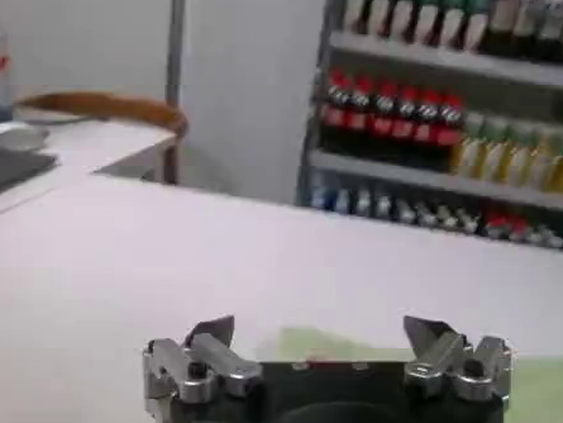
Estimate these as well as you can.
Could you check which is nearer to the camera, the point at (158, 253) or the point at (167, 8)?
The point at (158, 253) is in front.
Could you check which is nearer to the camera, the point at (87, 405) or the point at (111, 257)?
The point at (87, 405) is in front.
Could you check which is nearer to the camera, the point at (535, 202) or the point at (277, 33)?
The point at (535, 202) is in front.
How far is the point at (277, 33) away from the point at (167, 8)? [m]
Around 0.48m.
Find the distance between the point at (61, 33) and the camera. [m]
About 1.87m from the camera.
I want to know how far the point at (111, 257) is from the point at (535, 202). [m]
Straight line: 1.30m.
